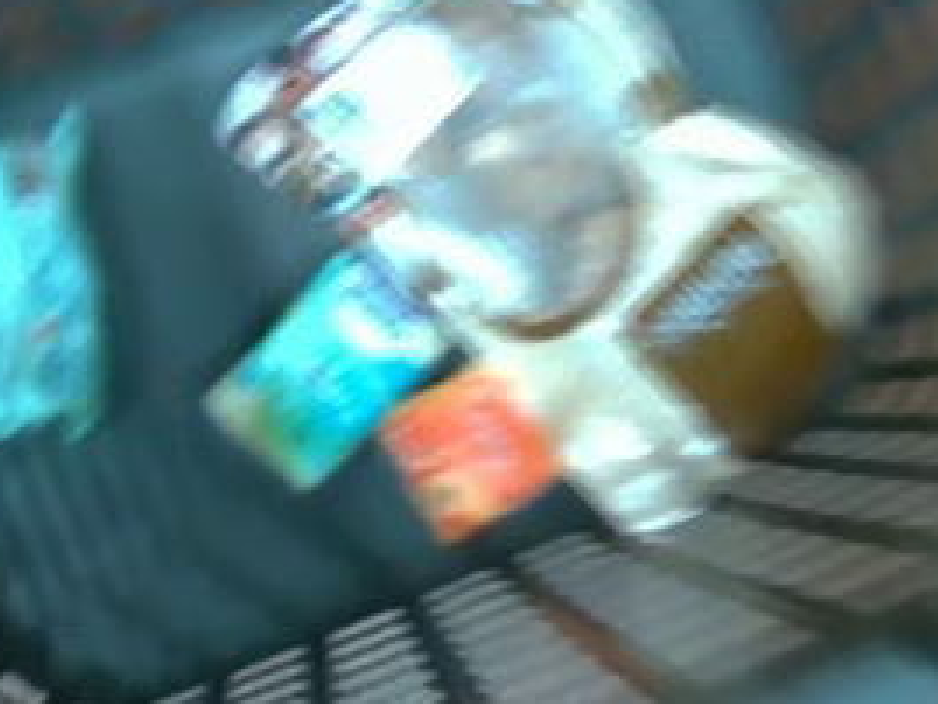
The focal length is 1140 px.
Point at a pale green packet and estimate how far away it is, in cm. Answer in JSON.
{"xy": [316, 383], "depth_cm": 40.2}
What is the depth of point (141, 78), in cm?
42.6
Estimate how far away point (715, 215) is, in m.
0.403
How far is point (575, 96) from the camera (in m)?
0.421
